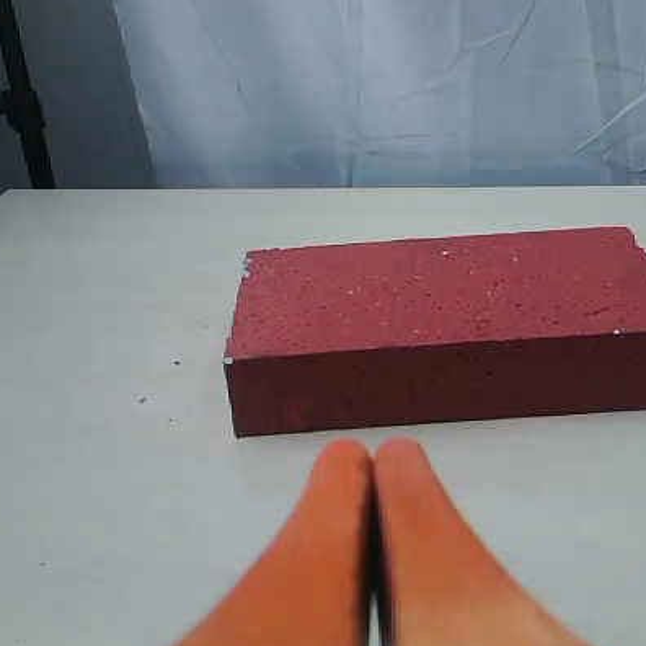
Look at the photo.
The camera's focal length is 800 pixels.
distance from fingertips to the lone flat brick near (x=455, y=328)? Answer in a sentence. The gap from the gripper tips to the lone flat brick near (x=455, y=328) is around 11.4 inches.
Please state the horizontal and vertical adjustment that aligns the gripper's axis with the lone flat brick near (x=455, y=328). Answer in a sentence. In the gripper's frame, pointing the fingers straight at the lone flat brick near (x=455, y=328) calls for a shift of 1.8 inches right and 3.5 inches down.
